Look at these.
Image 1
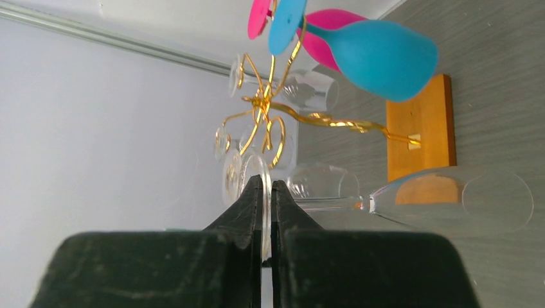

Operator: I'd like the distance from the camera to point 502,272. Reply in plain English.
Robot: From the lens, point 502,272 is about 36.3 centimetres away.
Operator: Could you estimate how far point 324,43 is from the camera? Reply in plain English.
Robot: Point 324,43 is at a depth of 34.3 centimetres.
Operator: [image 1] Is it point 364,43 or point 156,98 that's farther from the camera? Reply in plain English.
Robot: Comparing point 364,43 with point 156,98, the object at greater depth is point 156,98.
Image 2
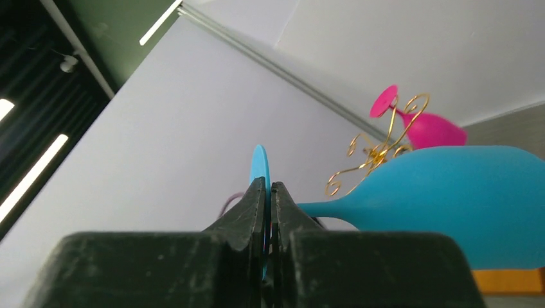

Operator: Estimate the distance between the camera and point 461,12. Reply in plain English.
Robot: The scene depth at point 461,12 is 54.9 centimetres.
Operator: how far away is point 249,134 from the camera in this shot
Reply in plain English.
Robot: The camera sees point 249,134 at a depth of 92.7 centimetres.
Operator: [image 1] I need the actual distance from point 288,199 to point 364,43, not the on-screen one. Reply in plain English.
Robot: The vector from point 288,199 to point 364,43 has a length of 23.1 centimetres.
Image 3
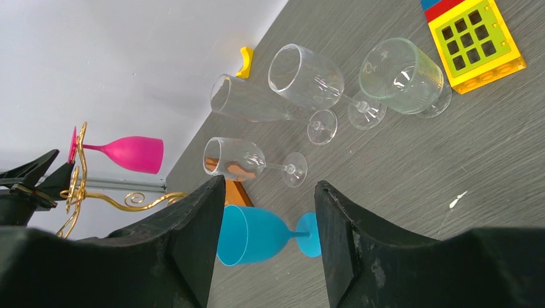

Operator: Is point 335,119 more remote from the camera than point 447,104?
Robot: yes
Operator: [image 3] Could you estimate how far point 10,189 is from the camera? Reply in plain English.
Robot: Measured from the camera, point 10,189 is 46.2 centimetres away.
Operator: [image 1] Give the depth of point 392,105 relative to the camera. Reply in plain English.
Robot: The scene depth at point 392,105 is 54.4 centimetres.
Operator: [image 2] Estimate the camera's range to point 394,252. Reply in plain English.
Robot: Point 394,252 sits 3.3 centimetres from the camera.
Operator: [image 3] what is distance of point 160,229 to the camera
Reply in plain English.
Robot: From where the picture was taken, point 160,229 is about 7.9 centimetres away.
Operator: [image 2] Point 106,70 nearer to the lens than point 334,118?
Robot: no
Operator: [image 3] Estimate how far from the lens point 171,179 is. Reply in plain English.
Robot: The z-distance from the camera to point 171,179 is 103.3 centimetres.
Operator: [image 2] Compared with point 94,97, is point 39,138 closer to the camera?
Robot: yes
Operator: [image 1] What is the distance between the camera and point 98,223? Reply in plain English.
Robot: Point 98,223 has a depth from the camera of 69.0 centimetres.
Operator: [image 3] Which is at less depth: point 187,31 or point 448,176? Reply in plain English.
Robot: In the depth comparison of point 187,31 and point 448,176, the closer one is point 448,176.
